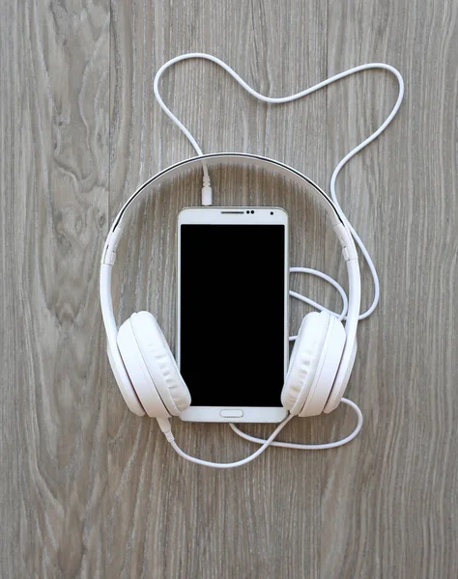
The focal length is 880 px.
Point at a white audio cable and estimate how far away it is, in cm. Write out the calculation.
Location: (293, 269)
Edges: (290, 96), (290, 446)
Apparent size = 446 - 96 = 350 px
Physical size ~ 25.5 cm
Depth = focal length * physical size / apparent size = 880 * 25.5 / 350 = 64.1 cm
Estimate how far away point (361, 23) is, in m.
0.657
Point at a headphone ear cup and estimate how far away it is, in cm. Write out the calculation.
Location: (313, 364)
Edges: (299, 415), (328, 313)
Apparent size = sqrt((328 - 299)**2 + (415 - 313)**2) = 106 px
Physical size ~ 7.0 cm
Depth = focal length * physical size / apparent size = 880 * 7.0 / 106 = 58.1 cm
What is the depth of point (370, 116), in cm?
65.5
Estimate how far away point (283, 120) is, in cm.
65.6
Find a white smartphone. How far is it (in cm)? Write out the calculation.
Location: (233, 312)
Edges: (233, 207), (237, 422)
Apparent size = sqrt((237 - 233)**2 + (422 - 207)**2) = 215 px
Physical size ~ 15.6 cm
Depth = focal length * physical size / apparent size = 880 * 15.6 / 215 = 63.9 cm
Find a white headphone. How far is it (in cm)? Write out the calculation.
Location: (312, 341)
Edges: (182, 454), (347, 71)
Apparent size = sqrt((347 - 182)**2 + (454 - 71)**2) = 417 px
Physical size ~ 27.7 cm
Depth = focal length * physical size / apparent size = 880 * 27.7 / 417 = 58.5 cm
